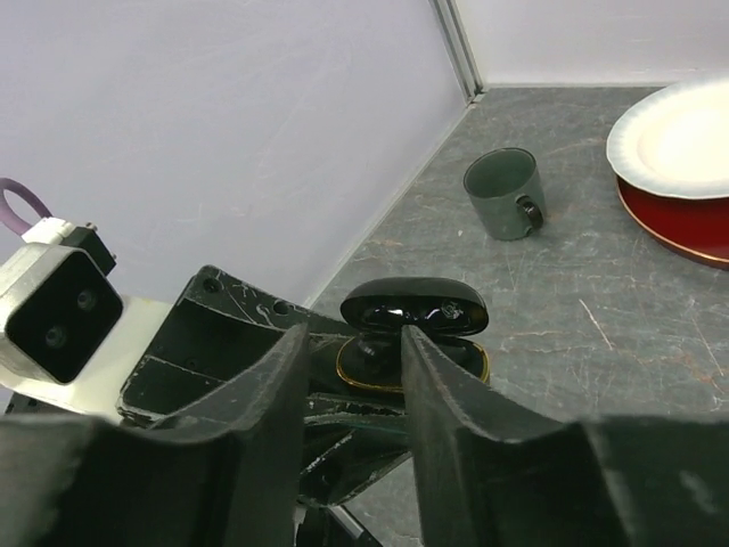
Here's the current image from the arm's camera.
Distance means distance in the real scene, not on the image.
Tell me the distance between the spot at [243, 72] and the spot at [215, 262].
Straight-line distance, the spot at [243, 72] to the spot at [215, 262]: 26.8 centimeters.
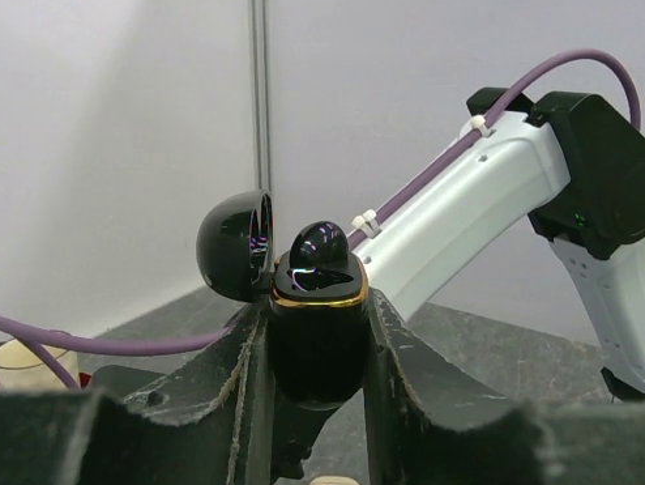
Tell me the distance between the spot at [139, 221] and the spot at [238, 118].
Straight-line distance, the spot at [139, 221] to the spot at [238, 118]: 30.1 centimeters.
